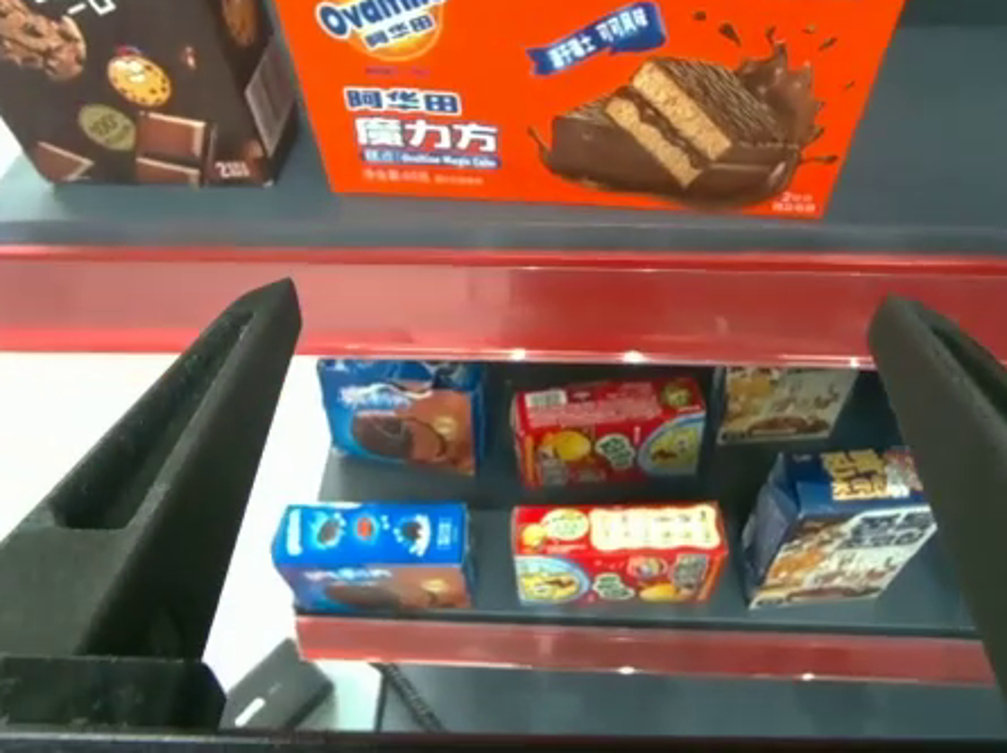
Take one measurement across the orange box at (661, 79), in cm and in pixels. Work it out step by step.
Real span ≈ 15.7 cm
Edge pixels: (299, 79), (874, 79)
Span in pixels = 874 - 299 = 575 px
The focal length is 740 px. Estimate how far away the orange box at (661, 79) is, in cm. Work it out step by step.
Depth = focal length × real span / span in pixels = 740 × 15.7 / 575 = 20.2 cm
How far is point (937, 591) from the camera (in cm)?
53.1
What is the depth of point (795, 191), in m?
0.217
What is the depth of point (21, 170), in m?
0.250
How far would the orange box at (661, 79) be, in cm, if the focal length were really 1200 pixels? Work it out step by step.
Depth = focal length × real span / span in pixels = 1200 × 15.7 / 575 = 32.8 cm
